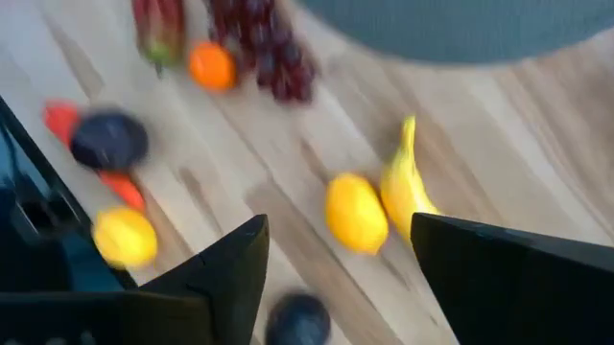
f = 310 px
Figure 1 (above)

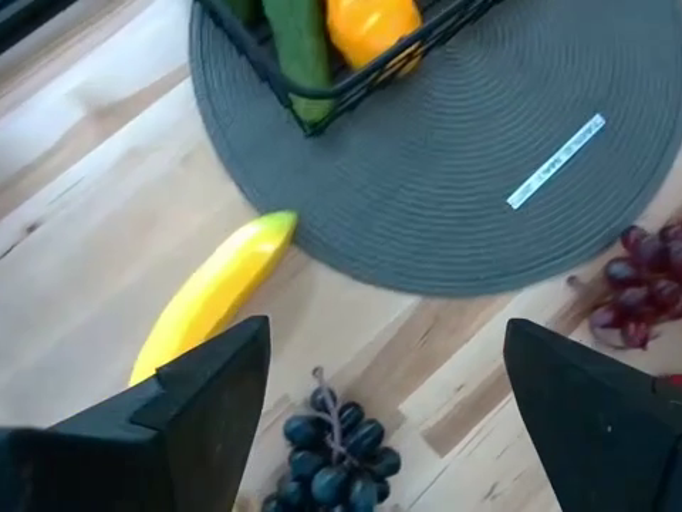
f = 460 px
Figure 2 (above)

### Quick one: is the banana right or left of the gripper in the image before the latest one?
right

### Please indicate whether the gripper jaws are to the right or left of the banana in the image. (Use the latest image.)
right

